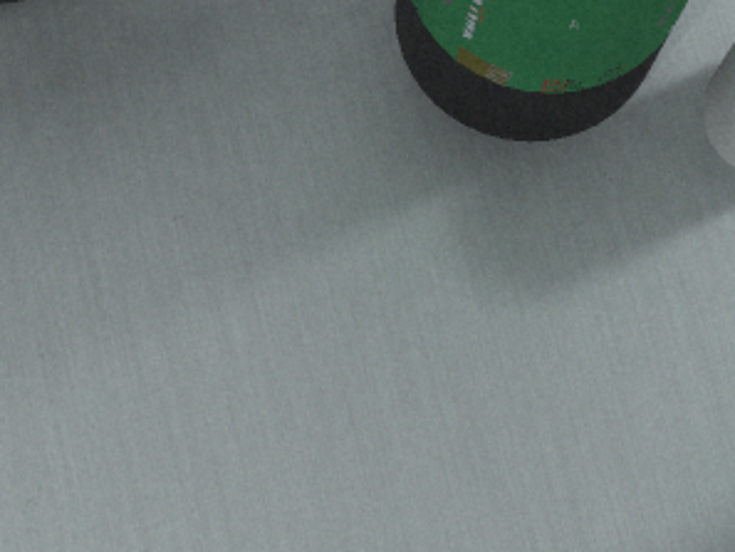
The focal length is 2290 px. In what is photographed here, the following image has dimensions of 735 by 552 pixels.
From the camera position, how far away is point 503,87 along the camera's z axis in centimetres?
47.9

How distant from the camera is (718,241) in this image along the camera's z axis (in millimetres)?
514

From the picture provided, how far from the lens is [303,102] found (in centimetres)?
51.6

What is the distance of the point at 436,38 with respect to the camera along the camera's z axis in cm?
47.7
